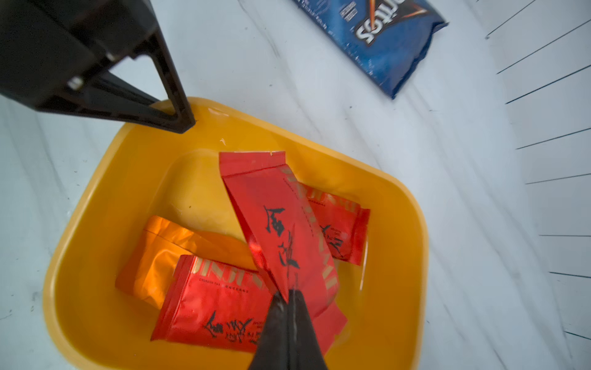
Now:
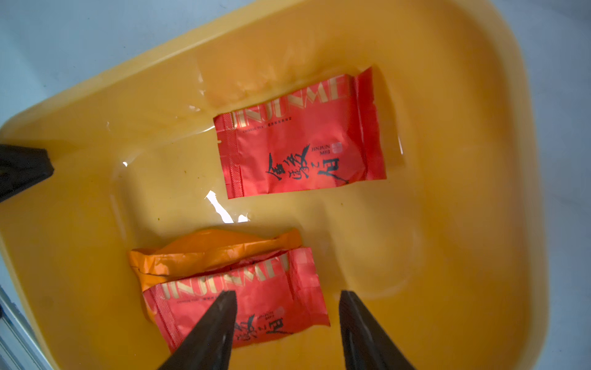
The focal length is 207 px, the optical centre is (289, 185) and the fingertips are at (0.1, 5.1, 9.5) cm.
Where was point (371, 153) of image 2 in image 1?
[356, 248]
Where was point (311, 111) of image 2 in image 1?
[337, 209]
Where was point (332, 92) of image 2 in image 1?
[352, 208]
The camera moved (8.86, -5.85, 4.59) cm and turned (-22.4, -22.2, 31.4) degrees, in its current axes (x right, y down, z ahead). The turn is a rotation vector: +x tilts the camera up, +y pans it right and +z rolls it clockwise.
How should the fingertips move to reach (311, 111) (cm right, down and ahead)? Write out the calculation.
In image 1: (337, 209)
Lens distortion: small
With the camera's turn undone = (337, 209) rotated by (22.4, 22.2, -31.4) degrees = (420, 63)
Shift in x = 420 - 311 = 109 px
Pixels from centre = 420 - 289 = 131 px
Depth = (focal length * move right - pixels from centre * move ahead) / shift = (207 * 8.86 - 131 * 4.59) / 109 = (1834.02 - 601.29) / 109 = 1232.73 / 109 = 11.3 cm
Right of the camera ~ 1.2 cm
Down from the camera ~ -3.7 cm
Offset = (right, down, depth) - fingertips = (1.2, -3.7, 11.3) - (0.1, 5.1, 9.5) = (1.1, -8.8, 1.8) cm
If I closed now, would that point be between the fingertips? no
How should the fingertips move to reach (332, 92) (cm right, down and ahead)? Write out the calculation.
In image 1: (352, 208)
Lens distortion: small
With the camera's turn undone = (352, 208) rotated by (22.4, 22.2, -31.4) degrees = (441, 48)
Shift in x = 441 - 332 = 109 px
Pixels from centre = 441 - 289 = 152 px
Depth = (focal length * move right - pixels from centre * move ahead) / shift = (207 * 8.86 - 152 * 4.59) / 109 = (1834.02 - 697.68) / 109 = 1136.34 / 109 = 10.4 cm
Right of the camera ~ 2.2 cm
Down from the camera ~ -4.4 cm
Offset = (right, down, depth) - fingertips = (2.2, -4.4, 10.4) - (0.1, 5.1, 9.5) = (2.1, -9.5, 0.9) cm
If I closed now, would that point be between the fingertips? no
